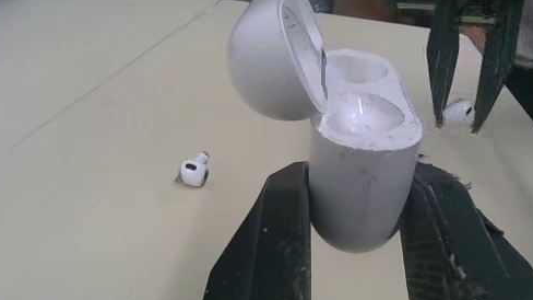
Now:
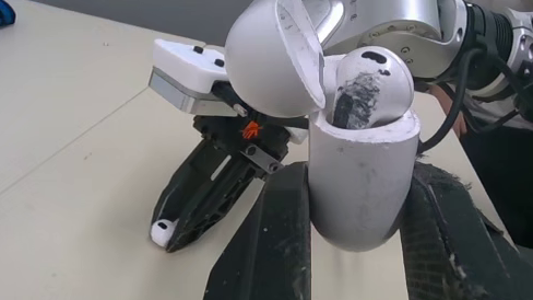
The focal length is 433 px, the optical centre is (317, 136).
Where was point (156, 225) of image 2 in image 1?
[184, 167]
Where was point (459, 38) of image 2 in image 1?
moved
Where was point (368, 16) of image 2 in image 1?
moved
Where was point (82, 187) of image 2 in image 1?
[105, 135]
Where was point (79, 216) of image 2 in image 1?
[104, 160]
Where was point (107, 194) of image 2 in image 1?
[130, 139]
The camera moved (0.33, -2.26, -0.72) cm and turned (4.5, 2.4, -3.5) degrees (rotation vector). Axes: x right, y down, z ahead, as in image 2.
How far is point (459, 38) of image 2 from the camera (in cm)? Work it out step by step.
In image 1: it moved, so can't triangulate
Depth by eye ≈ 27.4 cm
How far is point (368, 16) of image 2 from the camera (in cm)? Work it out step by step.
In image 1: it moved, so can't triangulate
Depth by eye ≈ 27.0 cm
